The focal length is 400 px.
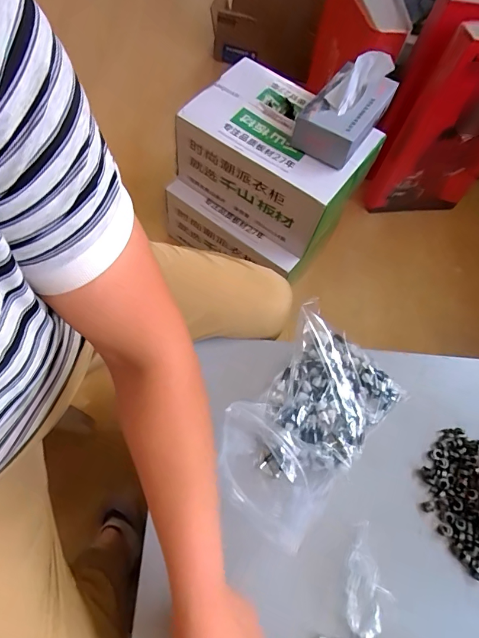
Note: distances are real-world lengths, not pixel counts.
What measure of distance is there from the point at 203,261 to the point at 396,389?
1.006ft

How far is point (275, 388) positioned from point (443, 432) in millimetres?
220

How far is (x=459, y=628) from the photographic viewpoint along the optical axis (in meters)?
0.442

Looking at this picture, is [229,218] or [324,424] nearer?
[324,424]

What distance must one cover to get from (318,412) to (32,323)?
1.148 feet

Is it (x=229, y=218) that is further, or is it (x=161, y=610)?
(x=229, y=218)

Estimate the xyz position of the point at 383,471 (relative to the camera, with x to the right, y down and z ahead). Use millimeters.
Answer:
(175, 186, 502)

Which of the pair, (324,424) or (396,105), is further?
(396,105)

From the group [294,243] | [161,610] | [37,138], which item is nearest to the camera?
[37,138]

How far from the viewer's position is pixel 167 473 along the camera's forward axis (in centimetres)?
32.9

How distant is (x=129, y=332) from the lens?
0.277 metres

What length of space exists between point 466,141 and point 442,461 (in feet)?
2.762

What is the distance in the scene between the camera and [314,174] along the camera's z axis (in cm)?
78.8

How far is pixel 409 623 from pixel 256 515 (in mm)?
195

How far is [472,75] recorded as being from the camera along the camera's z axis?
888 millimetres

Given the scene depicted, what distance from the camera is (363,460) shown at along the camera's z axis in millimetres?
500

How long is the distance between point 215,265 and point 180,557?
1.104 feet

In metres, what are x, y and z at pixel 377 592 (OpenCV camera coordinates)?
(0.146, 0.292, 0.442)

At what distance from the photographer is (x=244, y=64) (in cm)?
91.1

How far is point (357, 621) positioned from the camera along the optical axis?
428 millimetres

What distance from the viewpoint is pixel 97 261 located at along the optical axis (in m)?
0.237

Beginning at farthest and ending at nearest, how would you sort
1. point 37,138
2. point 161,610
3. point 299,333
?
point 299,333
point 161,610
point 37,138

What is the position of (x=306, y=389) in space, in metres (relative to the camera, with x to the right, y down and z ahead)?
(0.084, 0.089, 0.516)
